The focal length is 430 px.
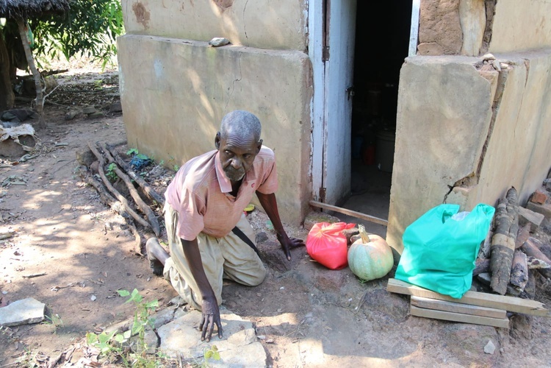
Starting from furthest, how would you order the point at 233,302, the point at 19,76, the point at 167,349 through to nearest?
the point at 19,76 > the point at 233,302 > the point at 167,349

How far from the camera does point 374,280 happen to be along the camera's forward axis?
128 inches

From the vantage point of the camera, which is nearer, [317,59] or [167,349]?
[167,349]

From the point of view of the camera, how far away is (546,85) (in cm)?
386

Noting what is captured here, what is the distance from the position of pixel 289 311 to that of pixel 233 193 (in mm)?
974

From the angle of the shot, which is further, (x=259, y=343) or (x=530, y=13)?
(x=530, y=13)

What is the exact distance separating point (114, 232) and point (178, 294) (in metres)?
1.39

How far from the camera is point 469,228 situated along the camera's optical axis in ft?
8.78

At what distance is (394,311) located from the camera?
299 centimetres

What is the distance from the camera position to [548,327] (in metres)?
2.94

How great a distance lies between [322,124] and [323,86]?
1.09 ft

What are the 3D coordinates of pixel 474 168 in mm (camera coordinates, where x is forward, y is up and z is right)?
(2887, 100, 1328)

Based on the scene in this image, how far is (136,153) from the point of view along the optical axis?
6.00 m

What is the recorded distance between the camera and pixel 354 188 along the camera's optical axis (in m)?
5.00

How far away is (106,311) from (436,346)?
2.31m

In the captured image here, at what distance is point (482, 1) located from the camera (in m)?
2.74

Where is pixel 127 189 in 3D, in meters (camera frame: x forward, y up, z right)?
(5.12, -0.07, -1.75)

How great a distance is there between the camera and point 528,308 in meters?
2.66

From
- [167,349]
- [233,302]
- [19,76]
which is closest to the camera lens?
[167,349]

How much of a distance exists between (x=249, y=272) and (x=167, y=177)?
8.06 ft

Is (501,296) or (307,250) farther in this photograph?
(307,250)

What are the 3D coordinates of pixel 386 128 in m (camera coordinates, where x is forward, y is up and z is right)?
(5.78, 0.74, 1.47)

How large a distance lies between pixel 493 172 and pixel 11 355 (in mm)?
3566
